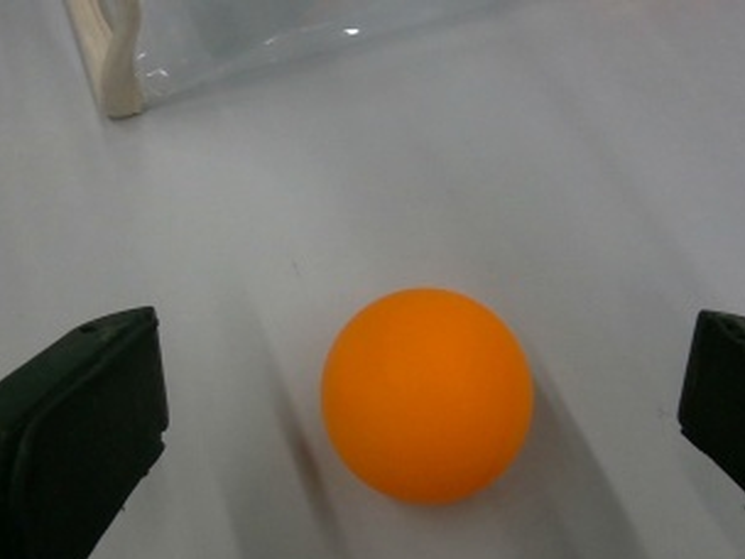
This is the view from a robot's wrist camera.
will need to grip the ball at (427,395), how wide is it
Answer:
0.037 m
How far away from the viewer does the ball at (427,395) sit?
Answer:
0.085 m
